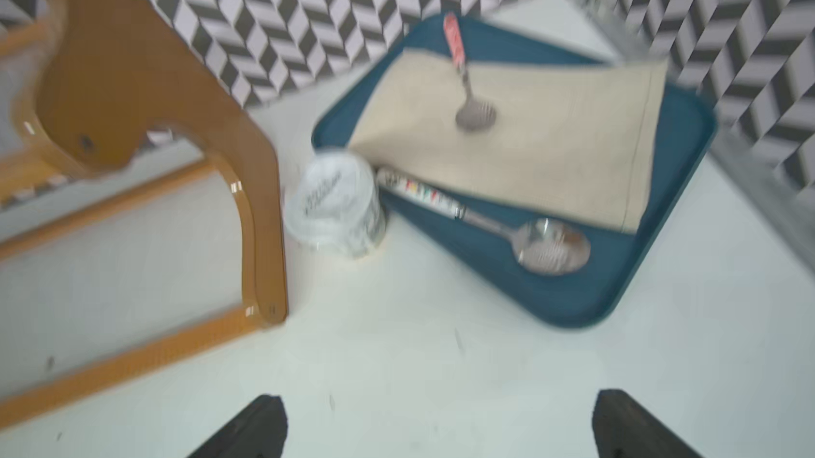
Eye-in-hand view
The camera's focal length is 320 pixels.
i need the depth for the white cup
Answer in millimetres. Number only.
229
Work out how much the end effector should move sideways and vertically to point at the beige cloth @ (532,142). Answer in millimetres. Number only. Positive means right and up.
(97, 17)
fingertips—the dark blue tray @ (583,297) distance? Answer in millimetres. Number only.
165
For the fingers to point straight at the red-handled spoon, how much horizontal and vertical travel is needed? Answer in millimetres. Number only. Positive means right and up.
(54, 34)
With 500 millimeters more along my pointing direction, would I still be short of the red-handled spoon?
nope
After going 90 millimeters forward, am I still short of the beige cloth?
yep
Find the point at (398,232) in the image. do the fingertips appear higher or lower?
lower
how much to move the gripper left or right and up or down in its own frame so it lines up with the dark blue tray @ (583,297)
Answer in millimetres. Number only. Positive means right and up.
(112, -55)
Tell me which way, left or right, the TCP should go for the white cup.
left
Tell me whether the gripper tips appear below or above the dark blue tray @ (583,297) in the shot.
below
